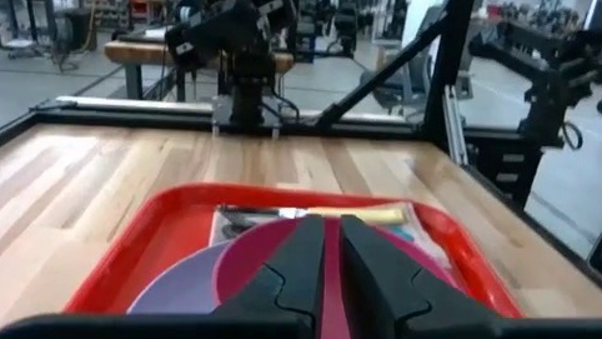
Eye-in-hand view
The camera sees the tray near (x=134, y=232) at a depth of 39.2cm.
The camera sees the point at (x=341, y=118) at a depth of 80.4cm.
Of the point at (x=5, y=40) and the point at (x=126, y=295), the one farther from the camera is the point at (x=5, y=40).
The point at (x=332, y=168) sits 63.1cm from the camera.
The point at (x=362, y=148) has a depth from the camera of 73.0cm.
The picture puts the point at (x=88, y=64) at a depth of 469.1cm.
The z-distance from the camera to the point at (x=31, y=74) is 430.5cm.
